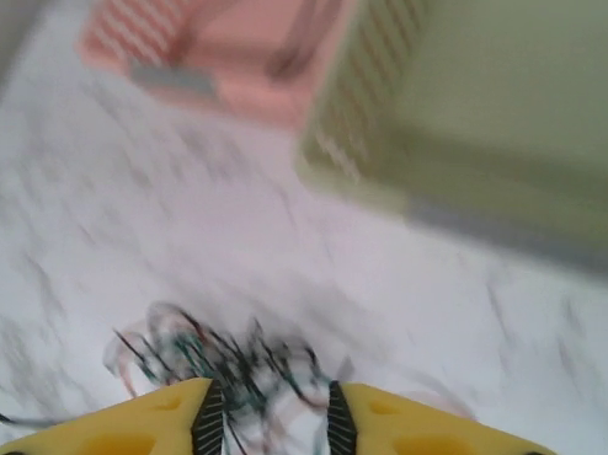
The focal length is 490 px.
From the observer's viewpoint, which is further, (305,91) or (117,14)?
(117,14)

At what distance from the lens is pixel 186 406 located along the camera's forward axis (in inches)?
3.04

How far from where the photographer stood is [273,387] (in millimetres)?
299

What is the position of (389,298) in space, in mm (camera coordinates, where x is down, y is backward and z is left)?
(41, -286, -49)

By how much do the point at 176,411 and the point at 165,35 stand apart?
38.8 cm

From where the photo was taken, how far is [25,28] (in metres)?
0.579

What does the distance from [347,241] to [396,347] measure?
7.0cm

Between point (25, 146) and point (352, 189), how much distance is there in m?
0.408

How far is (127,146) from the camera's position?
0.415 meters

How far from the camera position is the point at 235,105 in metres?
0.320

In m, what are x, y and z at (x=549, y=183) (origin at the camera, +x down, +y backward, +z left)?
(-0.023, -0.266, -0.130)

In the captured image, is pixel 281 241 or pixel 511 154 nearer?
pixel 511 154

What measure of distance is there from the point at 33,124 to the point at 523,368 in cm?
48.8

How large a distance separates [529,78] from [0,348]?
0.458 m

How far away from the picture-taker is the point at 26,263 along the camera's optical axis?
1.402ft

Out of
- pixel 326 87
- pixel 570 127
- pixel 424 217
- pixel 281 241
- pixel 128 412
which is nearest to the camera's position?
pixel 128 412

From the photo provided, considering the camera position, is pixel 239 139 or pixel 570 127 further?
pixel 239 139

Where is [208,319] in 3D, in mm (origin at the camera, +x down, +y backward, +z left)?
(63, -332, 66)

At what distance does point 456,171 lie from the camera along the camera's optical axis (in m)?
0.287

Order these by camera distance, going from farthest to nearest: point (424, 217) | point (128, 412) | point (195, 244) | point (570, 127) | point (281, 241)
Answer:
1. point (195, 244)
2. point (281, 241)
3. point (570, 127)
4. point (424, 217)
5. point (128, 412)

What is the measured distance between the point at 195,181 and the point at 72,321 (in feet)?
0.505

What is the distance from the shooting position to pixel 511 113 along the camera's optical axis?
0.283 m

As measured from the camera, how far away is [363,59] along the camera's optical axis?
0.861ft
